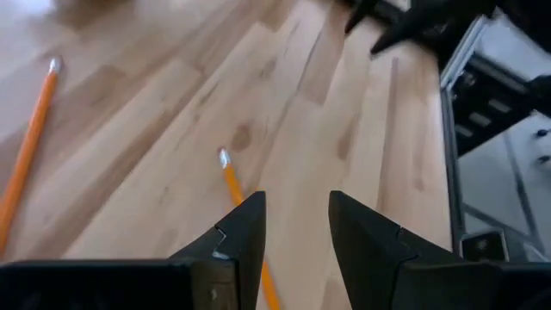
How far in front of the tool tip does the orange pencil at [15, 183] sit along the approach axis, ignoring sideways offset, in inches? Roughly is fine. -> 3 in.
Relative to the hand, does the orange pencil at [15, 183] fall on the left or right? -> Left.
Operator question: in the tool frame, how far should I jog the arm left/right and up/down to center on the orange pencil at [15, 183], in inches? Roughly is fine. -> 8 in left and 1 in down.
